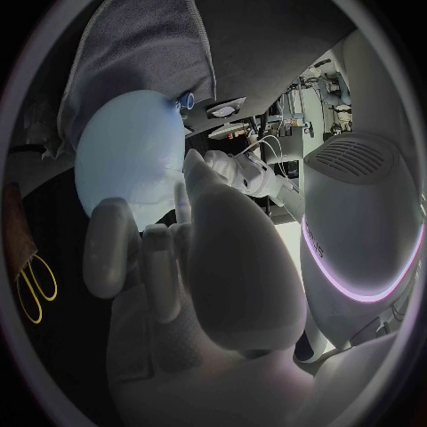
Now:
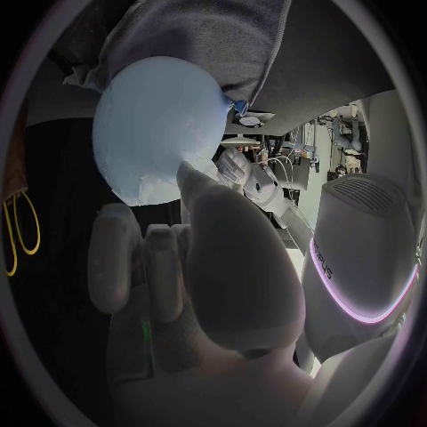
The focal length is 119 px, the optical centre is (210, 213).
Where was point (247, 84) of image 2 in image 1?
[202, 84]
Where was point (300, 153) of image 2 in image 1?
[290, 123]
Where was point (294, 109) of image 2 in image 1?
[263, 86]
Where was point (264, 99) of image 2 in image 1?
[227, 88]
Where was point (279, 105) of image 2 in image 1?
[246, 87]
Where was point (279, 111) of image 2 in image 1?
[249, 93]
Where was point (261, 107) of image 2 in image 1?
[228, 96]
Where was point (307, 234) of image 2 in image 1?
[304, 207]
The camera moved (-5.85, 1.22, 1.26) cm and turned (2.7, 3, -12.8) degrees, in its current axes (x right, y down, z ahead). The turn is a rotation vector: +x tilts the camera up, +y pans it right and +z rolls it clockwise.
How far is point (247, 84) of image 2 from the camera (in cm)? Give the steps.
Match in image 1: (202, 84)
Lens distortion: too large to triangulate
Depth ≈ 18.5 cm
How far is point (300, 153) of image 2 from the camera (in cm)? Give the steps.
Match in image 1: (290, 123)
Lens distortion: too large to triangulate
Depth ≈ 113.8 cm
